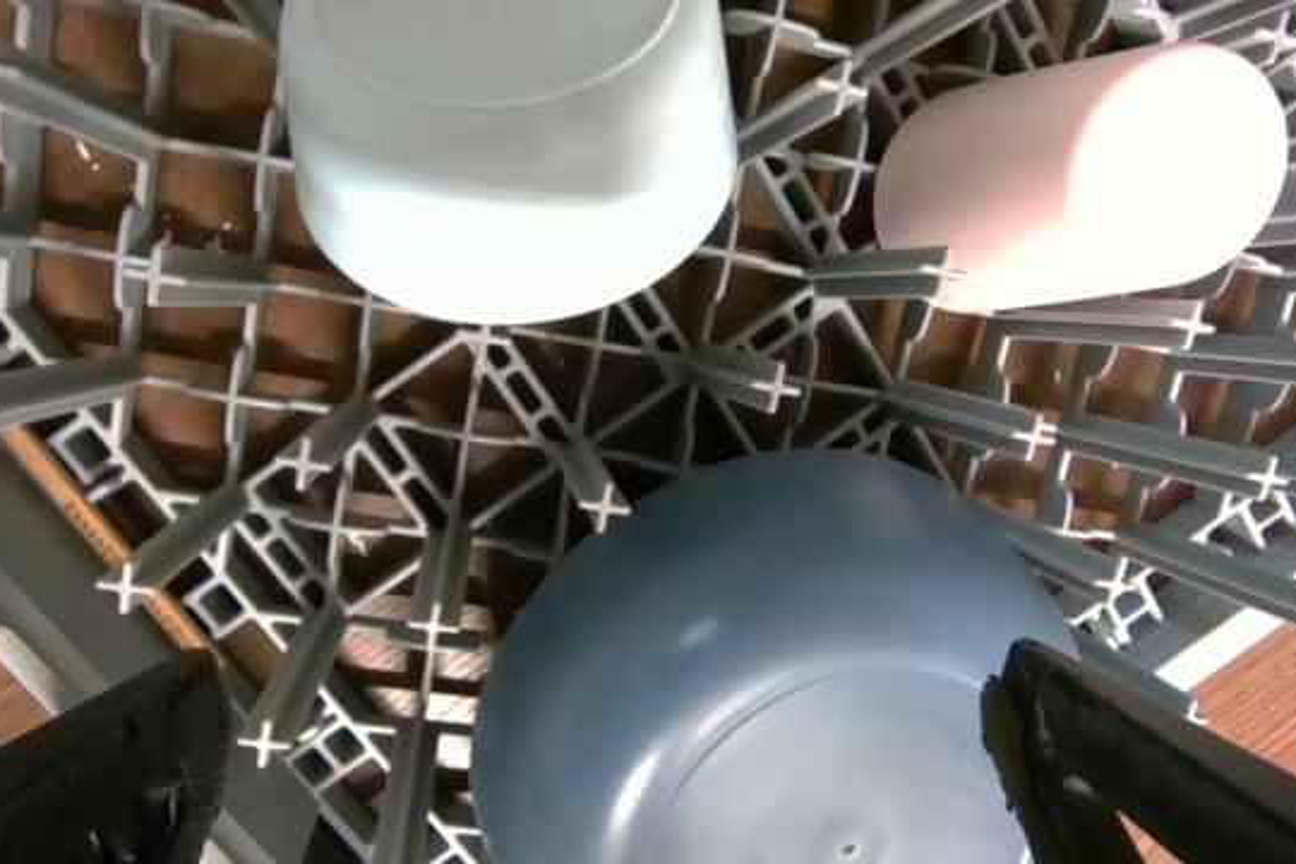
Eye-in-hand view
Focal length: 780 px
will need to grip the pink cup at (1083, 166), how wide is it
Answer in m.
~0.062 m

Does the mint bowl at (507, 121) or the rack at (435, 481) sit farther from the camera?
The rack

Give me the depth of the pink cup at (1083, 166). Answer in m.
~0.185 m

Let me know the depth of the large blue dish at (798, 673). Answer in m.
~0.193 m

